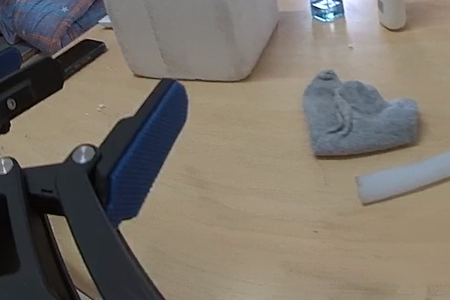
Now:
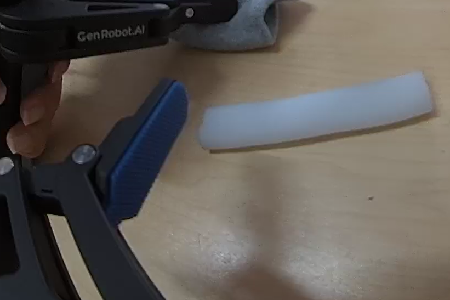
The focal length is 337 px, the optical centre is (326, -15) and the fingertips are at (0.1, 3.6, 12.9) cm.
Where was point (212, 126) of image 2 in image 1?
[364, 188]
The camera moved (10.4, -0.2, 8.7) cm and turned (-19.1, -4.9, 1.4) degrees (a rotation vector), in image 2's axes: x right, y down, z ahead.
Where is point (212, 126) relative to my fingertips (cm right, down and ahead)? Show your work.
Match in image 1: (364, 188)
Lens distortion: too large to triangulate
Estimated depth ≈ 14.3 cm
Right of the camera ≈ -5.4 cm
Down from the camera ≈ 6.7 cm
From the fingertips = (right, down, depth) - fingertips = (-5.4, 6.7, 14.3) - (0.1, 3.6, 12.9) = (-5.5, 3.1, 1.4) cm
Would the fingertips close on that exact spot? no
